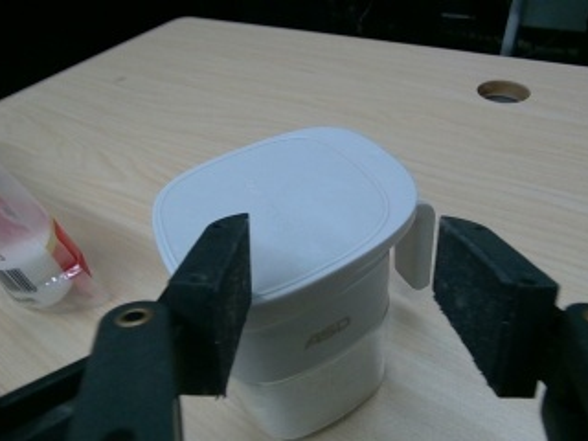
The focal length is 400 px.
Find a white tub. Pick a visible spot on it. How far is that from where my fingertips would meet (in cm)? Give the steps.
Where the fingertips would meet: at (341, 243), depth ≈ 11.2 cm
White tub: at (307, 276), depth ≈ 12.1 cm
Ahead = object depth − fingertip depth = 12.1 − 11.2 = 0.9 cm
Right of the fingertips ≈ -0.9 cm
Down from the fingertips ≈ 1.0 cm
Total distance = √(ahead² + right² + down²) = √(0.9² + (-0.9)² + 1.0²) = 1.6 cm
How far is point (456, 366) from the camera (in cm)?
20.6
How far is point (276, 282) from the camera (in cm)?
11.1
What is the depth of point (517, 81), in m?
0.411
